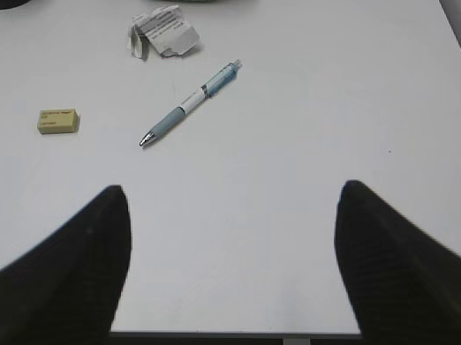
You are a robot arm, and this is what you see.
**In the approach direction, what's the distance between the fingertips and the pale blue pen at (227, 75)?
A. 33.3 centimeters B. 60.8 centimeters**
A. 33.3 centimeters

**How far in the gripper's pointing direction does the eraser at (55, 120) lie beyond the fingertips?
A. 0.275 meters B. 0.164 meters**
A. 0.275 meters

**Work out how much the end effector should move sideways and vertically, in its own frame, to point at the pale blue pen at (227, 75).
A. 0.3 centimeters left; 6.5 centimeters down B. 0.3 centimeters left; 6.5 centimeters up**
A. 0.3 centimeters left; 6.5 centimeters down

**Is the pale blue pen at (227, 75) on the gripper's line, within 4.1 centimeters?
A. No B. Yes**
A. No

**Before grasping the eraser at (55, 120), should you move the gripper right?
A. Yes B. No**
B. No

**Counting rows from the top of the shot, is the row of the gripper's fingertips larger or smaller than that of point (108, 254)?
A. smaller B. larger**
A. smaller

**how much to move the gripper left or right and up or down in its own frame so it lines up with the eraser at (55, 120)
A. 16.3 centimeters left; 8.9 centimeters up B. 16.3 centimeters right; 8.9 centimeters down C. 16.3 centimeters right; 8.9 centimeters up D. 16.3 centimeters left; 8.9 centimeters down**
D. 16.3 centimeters left; 8.9 centimeters down

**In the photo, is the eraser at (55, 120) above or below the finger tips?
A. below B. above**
B. above

